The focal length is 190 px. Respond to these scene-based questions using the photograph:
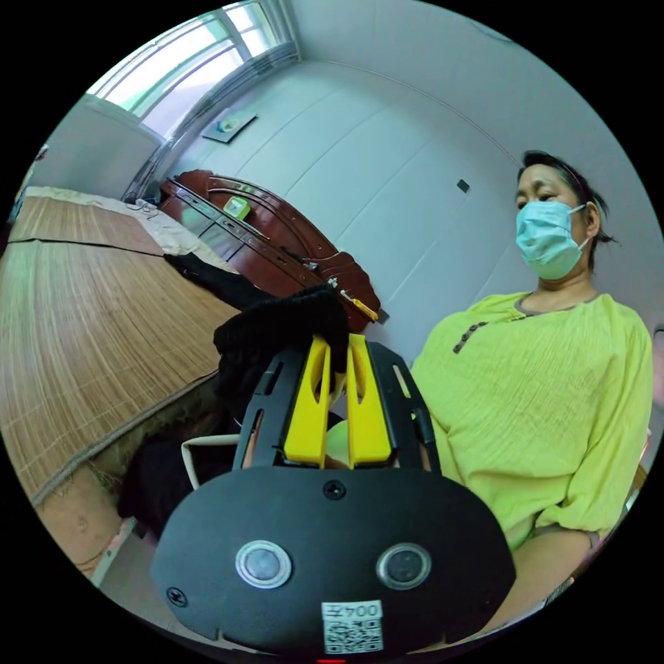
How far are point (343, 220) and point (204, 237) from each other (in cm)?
117.1

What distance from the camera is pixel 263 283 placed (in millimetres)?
1294

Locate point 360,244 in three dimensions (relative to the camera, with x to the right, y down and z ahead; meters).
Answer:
(0.216, -0.799, 1.536)

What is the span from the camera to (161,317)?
1.510 ft

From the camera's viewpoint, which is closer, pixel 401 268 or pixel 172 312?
pixel 172 312

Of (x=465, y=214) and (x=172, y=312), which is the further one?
(x=465, y=214)

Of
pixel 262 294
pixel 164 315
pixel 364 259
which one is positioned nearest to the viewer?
pixel 164 315

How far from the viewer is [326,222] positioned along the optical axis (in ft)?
4.933

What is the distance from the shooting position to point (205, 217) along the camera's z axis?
4.083 feet

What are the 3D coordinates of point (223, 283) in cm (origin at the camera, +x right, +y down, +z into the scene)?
(-63.5, -31.7, 98.1)

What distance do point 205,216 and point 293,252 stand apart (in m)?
0.877

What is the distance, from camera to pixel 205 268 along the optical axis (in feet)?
3.253

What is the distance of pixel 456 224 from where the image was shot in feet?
4.684

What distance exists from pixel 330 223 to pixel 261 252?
2.126 ft

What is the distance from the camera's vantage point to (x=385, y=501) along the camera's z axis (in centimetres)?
4.3

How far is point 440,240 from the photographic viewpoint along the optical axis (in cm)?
148.2

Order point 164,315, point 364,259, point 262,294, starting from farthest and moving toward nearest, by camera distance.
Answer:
1. point 364,259
2. point 262,294
3. point 164,315

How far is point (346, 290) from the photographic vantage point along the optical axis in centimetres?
149.7

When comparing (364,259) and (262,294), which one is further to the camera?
(364,259)

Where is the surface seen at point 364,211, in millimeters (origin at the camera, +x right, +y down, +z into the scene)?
(263, -1107, 1475)

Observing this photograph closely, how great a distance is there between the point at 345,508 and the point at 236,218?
1.801 meters

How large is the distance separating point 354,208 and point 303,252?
23.98 inches

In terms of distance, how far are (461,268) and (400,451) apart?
198.9cm
